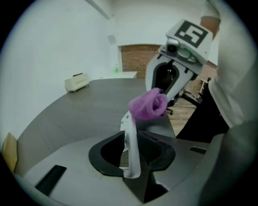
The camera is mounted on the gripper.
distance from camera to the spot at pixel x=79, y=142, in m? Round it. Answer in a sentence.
Measured from the camera, the spot at pixel x=79, y=142 is 0.11 meters away.

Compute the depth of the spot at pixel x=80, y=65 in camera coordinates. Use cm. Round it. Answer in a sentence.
Seen from the camera, the spot at pixel x=80, y=65 lies at a depth of 53 centimeters.

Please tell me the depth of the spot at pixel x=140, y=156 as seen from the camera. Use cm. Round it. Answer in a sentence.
In camera coordinates, the spot at pixel x=140, y=156 has a depth of 10 centimeters.

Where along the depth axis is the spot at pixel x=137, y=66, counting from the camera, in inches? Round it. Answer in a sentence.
In this image, the depth of the spot at pixel x=137, y=66 is roughly 57 inches.

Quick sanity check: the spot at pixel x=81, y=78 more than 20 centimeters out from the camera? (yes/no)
Yes

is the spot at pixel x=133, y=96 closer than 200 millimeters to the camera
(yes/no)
No

